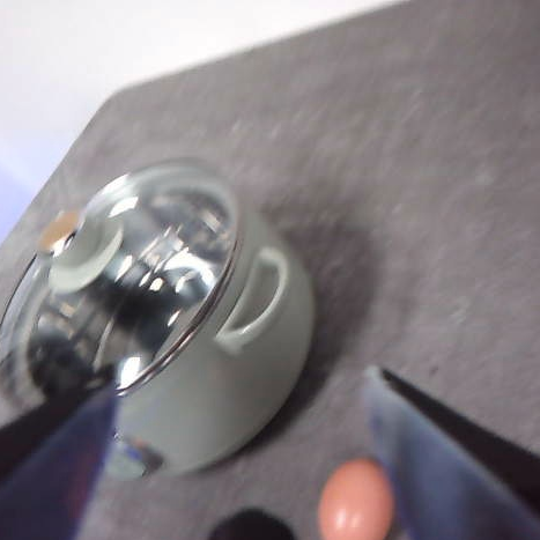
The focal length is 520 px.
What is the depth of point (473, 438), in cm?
9.3
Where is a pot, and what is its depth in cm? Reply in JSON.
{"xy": [211, 347], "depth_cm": 33.0}
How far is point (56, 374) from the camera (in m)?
0.419
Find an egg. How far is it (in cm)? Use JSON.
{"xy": [356, 507], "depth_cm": 31.9}
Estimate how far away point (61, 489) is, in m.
0.096
